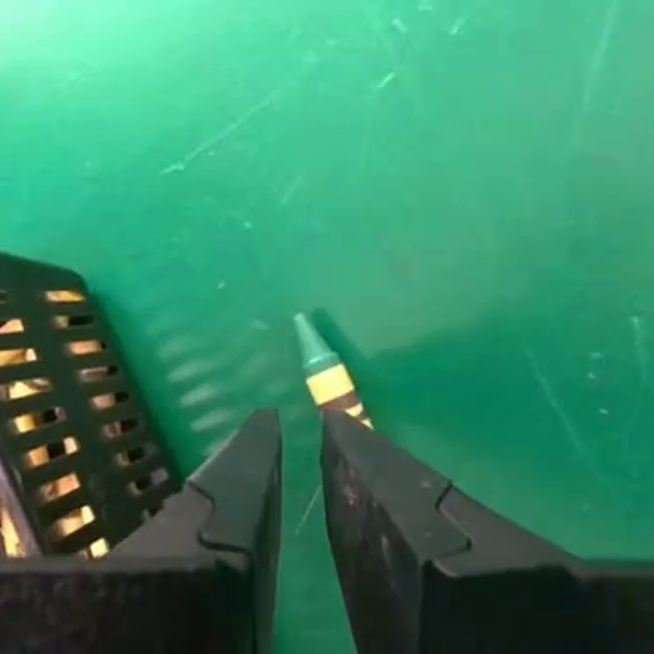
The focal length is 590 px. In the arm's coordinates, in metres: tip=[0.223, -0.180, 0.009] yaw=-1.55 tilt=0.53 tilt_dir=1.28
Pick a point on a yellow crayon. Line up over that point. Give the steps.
Yellow crayon: pixel (326, 378)
Where the gripper would land: (338, 407)
Offset right in the picture ≈ -0.001 m
Offset up in the picture ≈ 0.007 m
Picture right, in the arm's axes = (cos(yaw), sin(yaw)) = (cos(-1.55), sin(-1.55)) = (0.021, -1.000)
Picture up, in the arm's axes = (-sin(yaw), cos(yaw)) = (1.000, 0.021)
Move = offset right × picture right + offset up × picture up = -0.001 × (0.021, -1.000) + 0.007 × (1.000, 0.021) = (0.007, 0.001) m
New position = tip + move = (0.223, -0.180) + (0.007, 0.001) = (0.230, -0.179) m
Length of the move = √(0.007² + 0.001²) = 0.007 m
Lined up before moving (within 0.02 m)? 0.007 < 0.02, so yes
